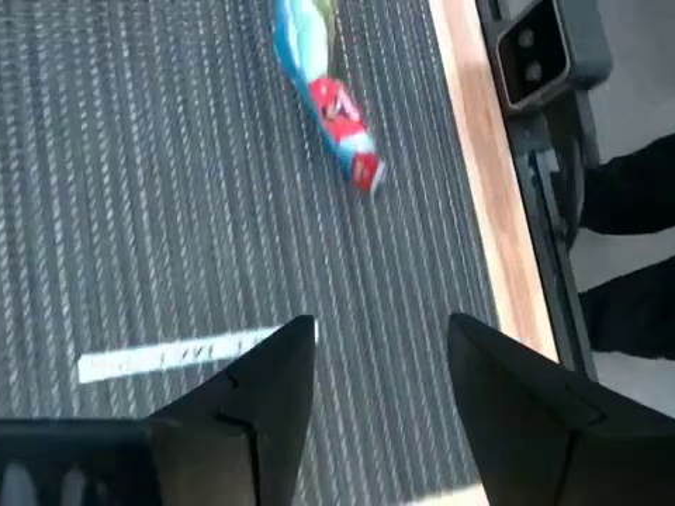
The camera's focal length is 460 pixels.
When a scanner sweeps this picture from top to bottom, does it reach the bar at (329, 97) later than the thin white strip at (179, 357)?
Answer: no
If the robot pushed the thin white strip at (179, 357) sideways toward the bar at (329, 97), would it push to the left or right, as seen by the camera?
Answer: right
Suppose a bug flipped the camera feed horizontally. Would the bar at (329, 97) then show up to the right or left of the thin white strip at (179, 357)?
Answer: left
